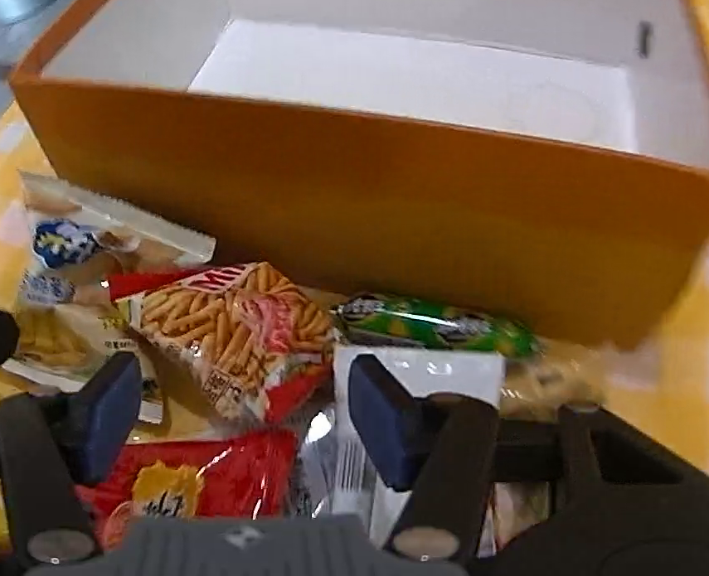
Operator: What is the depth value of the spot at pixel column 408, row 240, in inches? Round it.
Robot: 10 inches
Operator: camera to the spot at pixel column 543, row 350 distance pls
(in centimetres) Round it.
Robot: 27 centimetres
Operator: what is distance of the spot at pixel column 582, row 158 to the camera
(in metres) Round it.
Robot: 0.19 metres
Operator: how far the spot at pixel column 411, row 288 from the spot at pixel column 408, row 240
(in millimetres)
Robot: 34 millimetres
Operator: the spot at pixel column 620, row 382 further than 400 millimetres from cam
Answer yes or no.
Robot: no
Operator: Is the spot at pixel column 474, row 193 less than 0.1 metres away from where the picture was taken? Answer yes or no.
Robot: no
